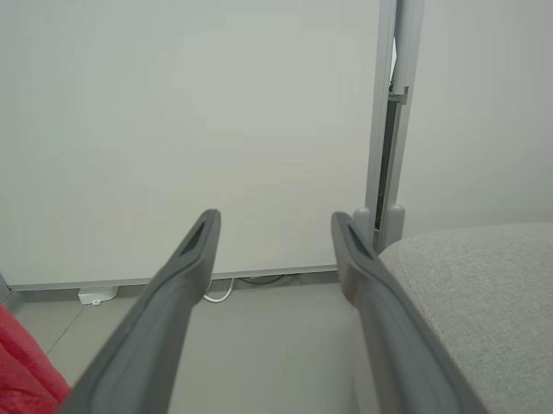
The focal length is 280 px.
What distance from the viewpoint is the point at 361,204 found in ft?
2.134

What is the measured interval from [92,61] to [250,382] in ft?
2.215

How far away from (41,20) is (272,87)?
418mm

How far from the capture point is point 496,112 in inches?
21.80

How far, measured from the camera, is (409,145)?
588 mm

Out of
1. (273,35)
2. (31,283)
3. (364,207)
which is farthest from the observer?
(31,283)

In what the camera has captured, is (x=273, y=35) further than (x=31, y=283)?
No

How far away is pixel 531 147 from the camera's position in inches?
23.05

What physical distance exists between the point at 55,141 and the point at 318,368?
2.324 ft

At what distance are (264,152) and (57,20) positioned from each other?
42.9 cm

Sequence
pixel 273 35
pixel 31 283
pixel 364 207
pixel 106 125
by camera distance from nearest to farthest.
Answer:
pixel 273 35 → pixel 106 125 → pixel 364 207 → pixel 31 283

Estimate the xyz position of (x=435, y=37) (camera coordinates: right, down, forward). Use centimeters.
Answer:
(28.8, -30.9, 49.4)

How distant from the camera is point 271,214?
2.138ft

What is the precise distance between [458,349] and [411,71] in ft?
1.613

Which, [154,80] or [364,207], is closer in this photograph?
[154,80]

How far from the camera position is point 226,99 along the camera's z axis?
53.6cm

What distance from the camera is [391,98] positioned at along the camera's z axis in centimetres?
54.9

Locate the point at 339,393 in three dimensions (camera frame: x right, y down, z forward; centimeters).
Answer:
(11.8, 34.9, 52.1)

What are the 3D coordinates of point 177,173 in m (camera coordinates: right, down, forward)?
(-0.210, -0.072, 0.600)

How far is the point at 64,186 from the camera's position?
0.605 m

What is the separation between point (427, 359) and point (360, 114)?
1.845 feet

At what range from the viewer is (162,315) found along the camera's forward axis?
6.7 cm
